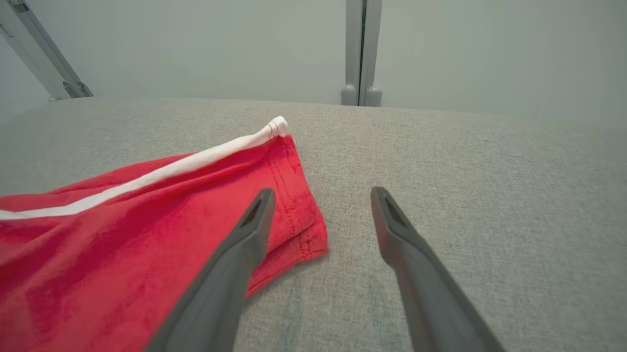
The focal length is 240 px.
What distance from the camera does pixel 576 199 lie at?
7.31 inches

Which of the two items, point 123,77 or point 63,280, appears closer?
point 63,280

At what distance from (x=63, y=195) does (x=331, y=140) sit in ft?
0.788

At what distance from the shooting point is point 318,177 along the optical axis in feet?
0.711

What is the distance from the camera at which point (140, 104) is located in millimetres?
369

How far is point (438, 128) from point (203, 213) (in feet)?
0.828

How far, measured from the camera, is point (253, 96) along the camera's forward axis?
72.0 centimetres

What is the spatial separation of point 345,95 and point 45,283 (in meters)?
0.627

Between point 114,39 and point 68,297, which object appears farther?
point 114,39

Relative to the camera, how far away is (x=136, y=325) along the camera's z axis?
4.99 inches

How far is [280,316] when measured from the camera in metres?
0.141

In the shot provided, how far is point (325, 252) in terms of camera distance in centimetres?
16.0

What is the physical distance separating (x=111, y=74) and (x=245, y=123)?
2.686ft

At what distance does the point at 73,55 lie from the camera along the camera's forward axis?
2.510ft

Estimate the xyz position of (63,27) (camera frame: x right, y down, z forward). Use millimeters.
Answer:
(-774, -462, 697)

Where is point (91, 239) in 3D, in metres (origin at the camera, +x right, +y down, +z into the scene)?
(-0.136, 0.039, 0.144)

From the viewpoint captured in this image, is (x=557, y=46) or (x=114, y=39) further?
(x=114, y=39)

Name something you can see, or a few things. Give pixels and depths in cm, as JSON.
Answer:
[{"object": "shorts", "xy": [122, 230], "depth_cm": 15.5}]
